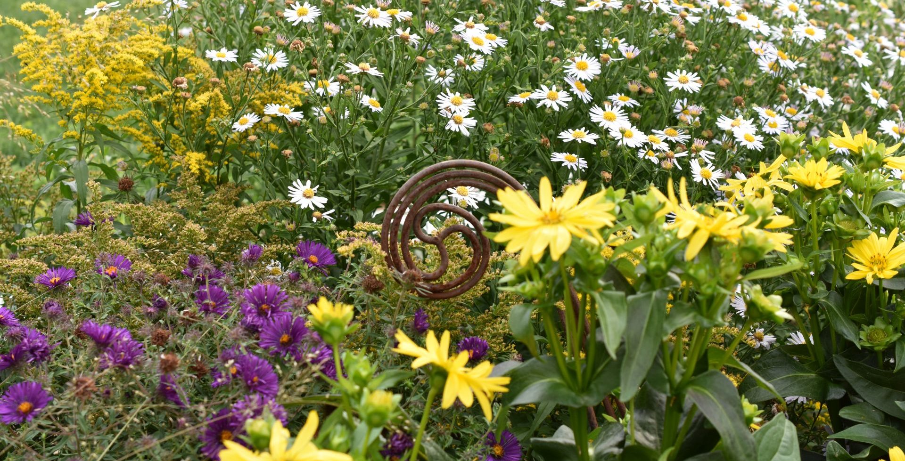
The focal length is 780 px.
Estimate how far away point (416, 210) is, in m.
1.390
